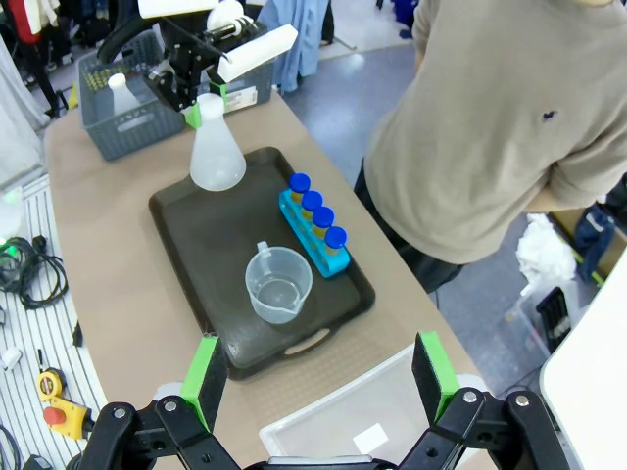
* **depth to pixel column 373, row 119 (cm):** 209.3
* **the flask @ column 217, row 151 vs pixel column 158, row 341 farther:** pixel column 158, row 341
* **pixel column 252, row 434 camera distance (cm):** 50.2
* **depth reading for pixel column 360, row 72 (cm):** 229.6
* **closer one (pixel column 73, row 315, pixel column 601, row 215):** pixel column 73, row 315
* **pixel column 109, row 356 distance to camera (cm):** 52.7
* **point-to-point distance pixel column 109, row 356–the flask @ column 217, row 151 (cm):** 40.0
